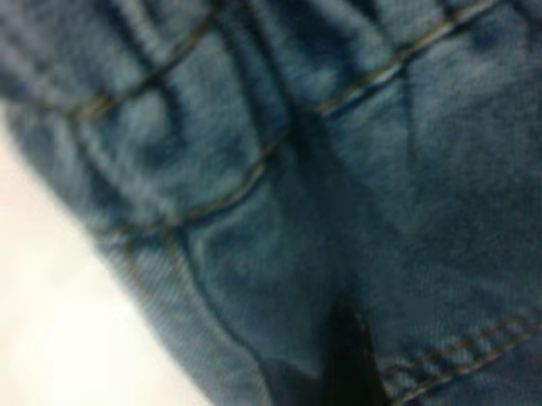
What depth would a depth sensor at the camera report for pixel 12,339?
14.6 cm
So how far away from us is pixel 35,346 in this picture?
14.7 cm
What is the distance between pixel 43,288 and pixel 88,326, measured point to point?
1.6 cm
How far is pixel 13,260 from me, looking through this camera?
13.8 cm
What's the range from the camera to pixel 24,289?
14.1 cm
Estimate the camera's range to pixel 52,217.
13.3 cm
